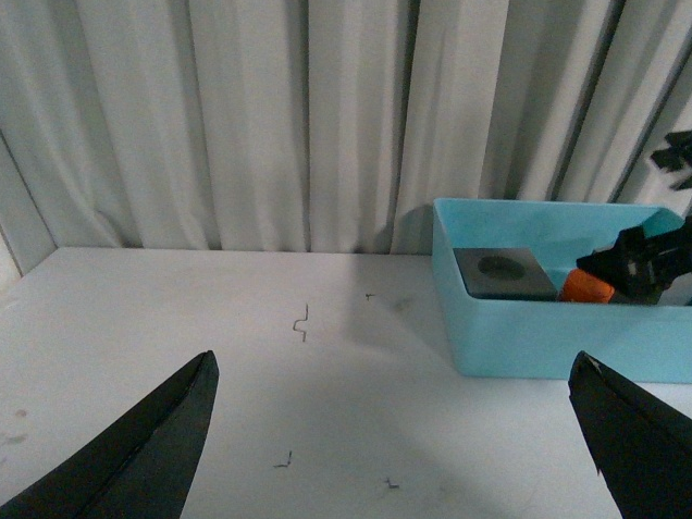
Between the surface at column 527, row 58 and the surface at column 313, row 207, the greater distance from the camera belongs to the surface at column 313, row 207.
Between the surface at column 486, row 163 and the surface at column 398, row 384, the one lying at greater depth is the surface at column 486, row 163.
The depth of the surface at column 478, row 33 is 47.3 centimeters.
